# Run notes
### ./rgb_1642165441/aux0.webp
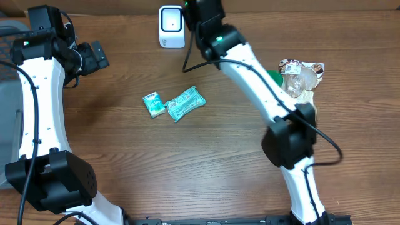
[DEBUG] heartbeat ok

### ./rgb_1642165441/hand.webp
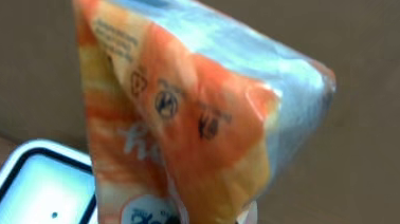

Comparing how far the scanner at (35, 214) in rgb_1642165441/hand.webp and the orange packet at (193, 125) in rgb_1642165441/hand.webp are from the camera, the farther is the scanner.
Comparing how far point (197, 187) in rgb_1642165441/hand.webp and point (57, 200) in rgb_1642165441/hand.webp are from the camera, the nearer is point (197, 187) in rgb_1642165441/hand.webp.
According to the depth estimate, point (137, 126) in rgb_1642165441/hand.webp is 84 mm from the camera.
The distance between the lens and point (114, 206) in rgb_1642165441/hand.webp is 95 mm.
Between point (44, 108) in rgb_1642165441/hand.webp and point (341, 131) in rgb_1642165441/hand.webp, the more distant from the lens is point (44, 108) in rgb_1642165441/hand.webp.
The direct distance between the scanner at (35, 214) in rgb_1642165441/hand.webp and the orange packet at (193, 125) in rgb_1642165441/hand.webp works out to 250 mm.
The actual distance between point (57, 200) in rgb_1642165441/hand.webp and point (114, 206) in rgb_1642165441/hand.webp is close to 207 mm.
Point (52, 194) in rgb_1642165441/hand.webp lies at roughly 277 mm from the camera.
